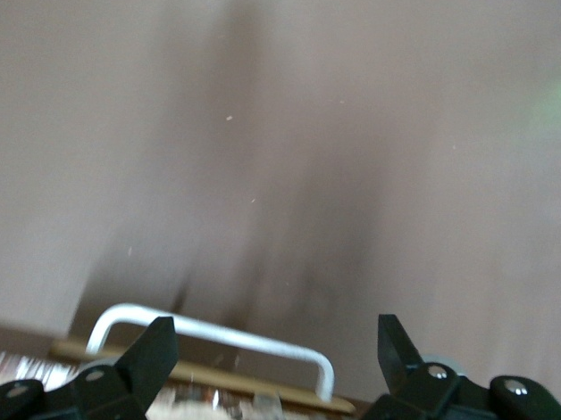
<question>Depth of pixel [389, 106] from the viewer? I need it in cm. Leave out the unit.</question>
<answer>47.0</answer>
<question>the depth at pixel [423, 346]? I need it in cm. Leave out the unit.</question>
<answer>42.9</answer>
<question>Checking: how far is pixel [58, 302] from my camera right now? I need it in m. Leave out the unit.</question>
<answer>0.357</answer>
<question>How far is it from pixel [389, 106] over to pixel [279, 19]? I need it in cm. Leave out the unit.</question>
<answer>18.7</answer>
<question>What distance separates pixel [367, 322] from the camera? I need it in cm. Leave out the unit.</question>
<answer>41.9</answer>
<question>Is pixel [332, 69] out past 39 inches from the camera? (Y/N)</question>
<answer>N.</answer>
